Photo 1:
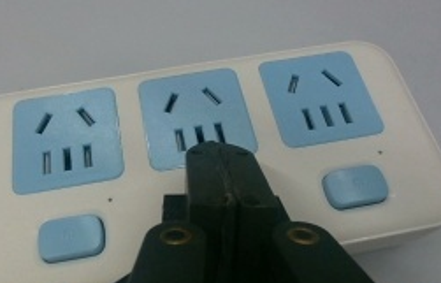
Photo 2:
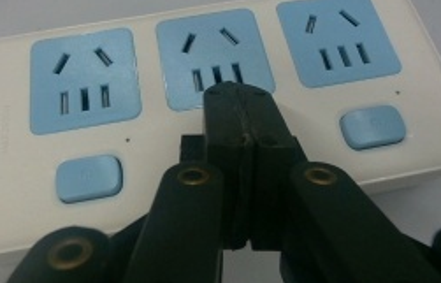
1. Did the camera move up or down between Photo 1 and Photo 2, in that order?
down
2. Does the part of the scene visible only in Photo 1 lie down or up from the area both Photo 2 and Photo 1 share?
up
